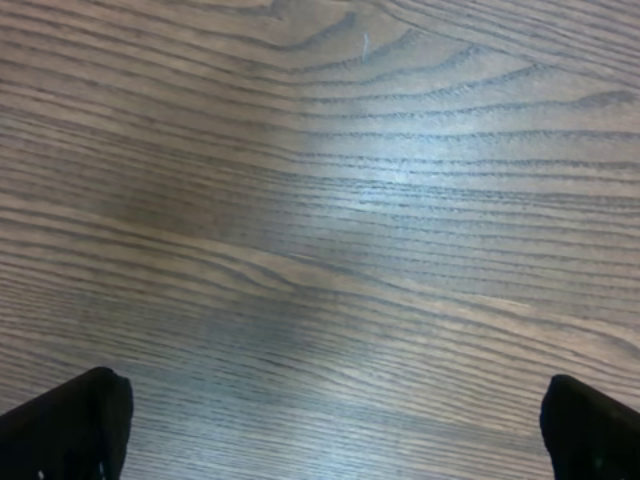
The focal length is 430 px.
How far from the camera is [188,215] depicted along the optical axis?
21.5cm

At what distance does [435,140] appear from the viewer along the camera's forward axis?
0.215m

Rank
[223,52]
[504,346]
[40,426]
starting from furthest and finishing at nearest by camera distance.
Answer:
[504,346], [223,52], [40,426]

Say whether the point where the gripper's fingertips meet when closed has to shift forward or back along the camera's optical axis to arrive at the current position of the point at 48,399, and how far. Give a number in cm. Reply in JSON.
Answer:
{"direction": "back", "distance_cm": 1.8}

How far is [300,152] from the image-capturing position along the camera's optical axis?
21.3cm

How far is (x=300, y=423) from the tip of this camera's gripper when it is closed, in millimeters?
153

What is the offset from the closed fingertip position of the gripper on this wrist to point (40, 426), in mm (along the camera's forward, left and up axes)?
(-24, 47, 3)

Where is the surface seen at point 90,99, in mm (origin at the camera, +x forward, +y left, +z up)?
(206, 108, 66)

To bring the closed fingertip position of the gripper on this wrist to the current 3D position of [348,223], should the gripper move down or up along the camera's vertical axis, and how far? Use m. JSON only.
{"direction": "up", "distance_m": 0.042}

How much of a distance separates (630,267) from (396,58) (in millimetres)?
168

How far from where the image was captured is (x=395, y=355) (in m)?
0.229

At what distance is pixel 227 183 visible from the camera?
214 mm

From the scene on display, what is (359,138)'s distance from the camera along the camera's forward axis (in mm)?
213

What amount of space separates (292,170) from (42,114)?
12.0cm

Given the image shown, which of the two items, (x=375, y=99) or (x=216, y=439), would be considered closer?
(x=375, y=99)

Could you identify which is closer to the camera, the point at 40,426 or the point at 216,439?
the point at 40,426

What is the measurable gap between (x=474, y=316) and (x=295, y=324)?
3.73 inches

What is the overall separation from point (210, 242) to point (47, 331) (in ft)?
0.309

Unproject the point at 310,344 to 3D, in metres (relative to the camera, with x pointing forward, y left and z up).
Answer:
(0.227, 0.005, -0.055)

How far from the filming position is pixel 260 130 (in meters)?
0.211

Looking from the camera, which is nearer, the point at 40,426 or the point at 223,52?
the point at 40,426

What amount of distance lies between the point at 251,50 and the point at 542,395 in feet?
0.780

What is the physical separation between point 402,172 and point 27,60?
0.602 ft

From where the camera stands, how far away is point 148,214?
0.702ft

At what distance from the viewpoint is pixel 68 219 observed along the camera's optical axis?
0.698 feet

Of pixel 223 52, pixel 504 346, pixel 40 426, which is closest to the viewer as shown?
pixel 40 426

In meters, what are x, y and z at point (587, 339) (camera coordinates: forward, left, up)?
(0.233, -0.147, -0.055)
